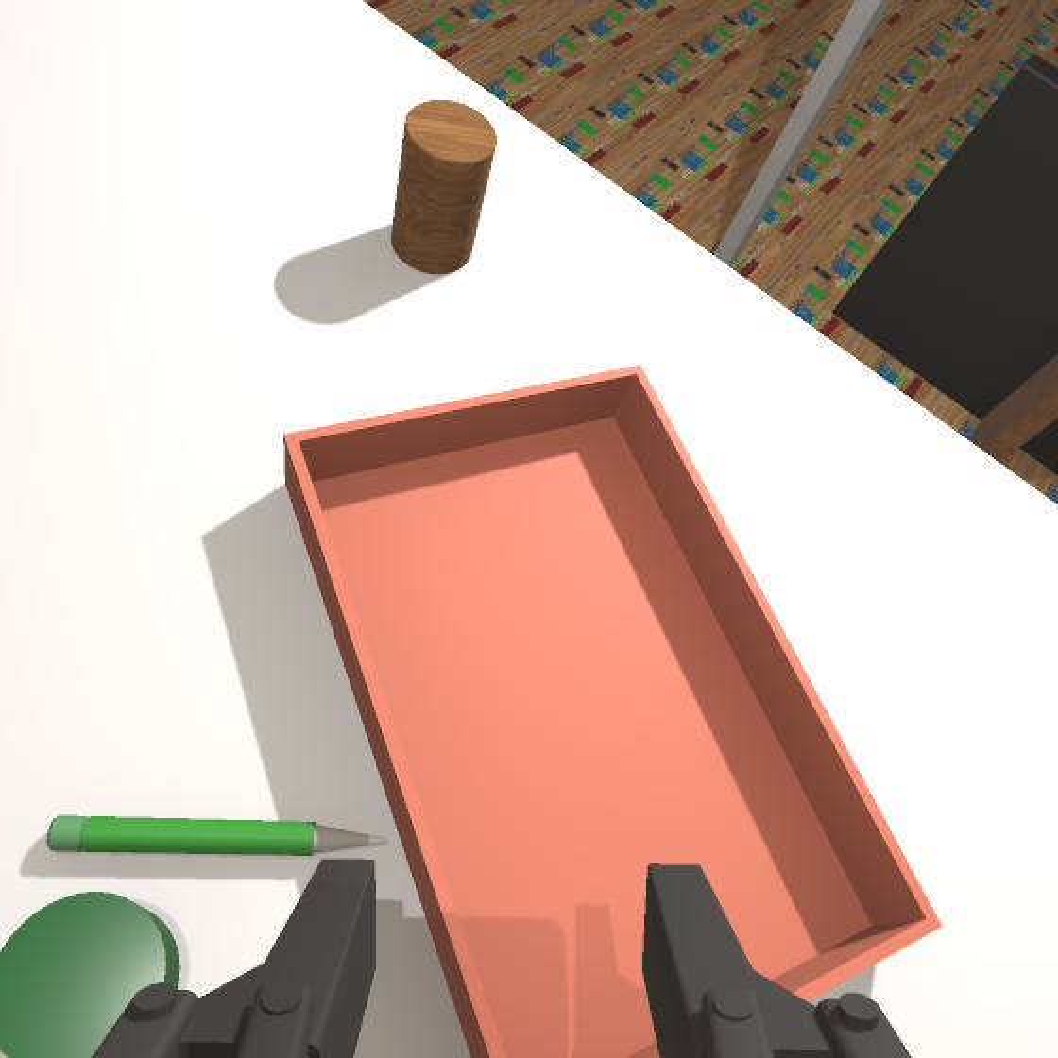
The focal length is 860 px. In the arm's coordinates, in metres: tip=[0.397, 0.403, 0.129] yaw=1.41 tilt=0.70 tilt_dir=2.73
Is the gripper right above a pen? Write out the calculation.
Pen: at (199, 836)
Going straight down, the gripper lands at: (422, 950)
Offset right in the picture ≈ -0.063 m
Offset up in the picture ≈ 0.025 m
Picture right, in the arm's axes = (cos(yaw), sin(yaw)) = (cos(1.41), sin(1.41)) = (0.160, 0.987)
Picture up, in the arm's axes = (-sin(yaw), cos(yaw)) = (-0.987, 0.160)
Move = offset right × picture right + offset up × picture up = -0.063 × (0.160, 0.987) + 0.025 × (-0.987, 0.160) = (-0.035, -0.058) m
New position = tip + move = (0.397, 0.403) + (-0.035, -0.058) = (0.362, 0.345) m
Length of the move = √((-0.035)² + (-0.058)²) = 0.068 m
Lined up (within 0.02 m)? 0.068 ≥ 0.02, so no
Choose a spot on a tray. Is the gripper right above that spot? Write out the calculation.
Tray: at (584, 709)
Going straight down, the gripper lands at: (422, 950)
Offset right in the picture ≈ 0.047 m
Offset up in the picture ≈ 0.071 m
Picture right, in the arm's axes = (cos(yaw), sin(yaw)) = (cos(1.41), sin(1.41)) = (0.160, 0.987)
Picture up, in the arm's axes = (-sin(yaw), cos(yaw)) = (-0.987, 0.160)
Move = offset right × picture right + offset up × picture up = 0.047 × (0.160, 0.987) + 0.071 × (-0.987, 0.160) = (-0.063, 0.058) m
New position = tip + move = (0.397, 0.403) + (-0.063, 0.058) = (0.334, 0.461) m
Length of the move = √((-0.063)² + 0.058²) = 0.086 m
Lined up (within 0.02 m)? 0.086 ≥ 0.02, so no
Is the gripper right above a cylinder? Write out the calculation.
Cylinder: at (78, 973)
Going straight down, the gripper lands at: (422, 950)
Offset right in the picture ≈ -0.081 m
Offset up in the picture ≈ -0.008 m
Picture right, in the arm's axes = (cos(yaw), sin(yaw)) = (cos(1.41), sin(1.41)) = (0.160, 0.987)
Picture up, in the arm's axes = (-sin(yaw), cos(yaw)) = (-0.987, 0.160)
Move = offset right × picture right + offset up × picture up = -0.081 × (0.160, 0.987) + (-0.008) × (-0.987, 0.160) = (-0.005, -0.081) m
New position = tip + move = (0.397, 0.403) + (-0.005, -0.081) = (0.392, 0.322) m
Length of the move = √((-0.005)² + (-0.081)²) = 0.081 m
Lined up (within 0.02 m)? 0.081 ≥ 0.02, so no
